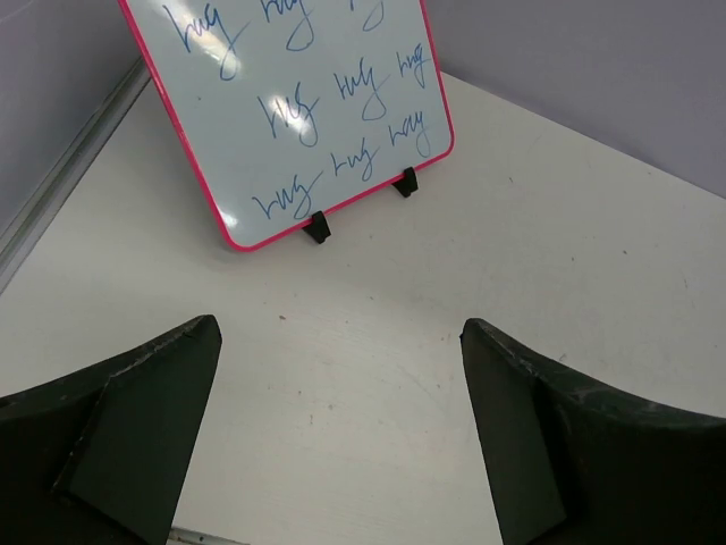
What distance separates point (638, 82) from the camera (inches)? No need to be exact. 26
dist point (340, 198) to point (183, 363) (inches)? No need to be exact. 16
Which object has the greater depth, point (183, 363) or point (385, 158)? point (385, 158)
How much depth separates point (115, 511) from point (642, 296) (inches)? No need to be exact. 22
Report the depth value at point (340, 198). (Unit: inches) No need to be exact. 20
